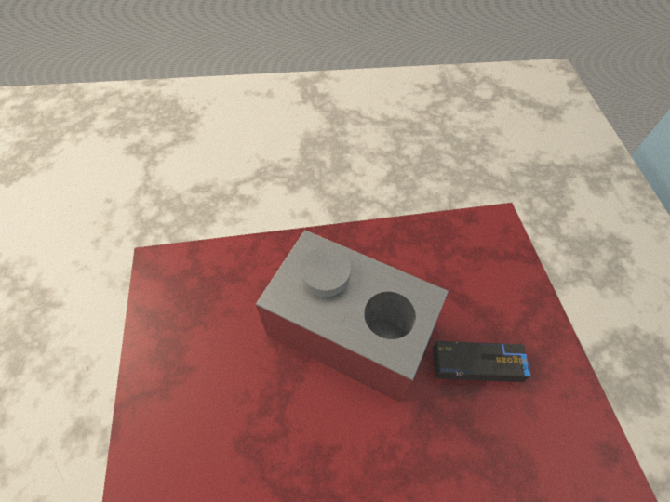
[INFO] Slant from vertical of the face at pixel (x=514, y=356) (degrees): 90°
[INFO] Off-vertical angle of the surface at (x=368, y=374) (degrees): 0°
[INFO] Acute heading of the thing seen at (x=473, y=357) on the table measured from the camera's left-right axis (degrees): 2°
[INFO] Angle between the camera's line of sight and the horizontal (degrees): 58°
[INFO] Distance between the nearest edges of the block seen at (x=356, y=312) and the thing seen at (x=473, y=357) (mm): 7 mm
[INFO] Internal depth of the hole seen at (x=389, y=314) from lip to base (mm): 45 mm
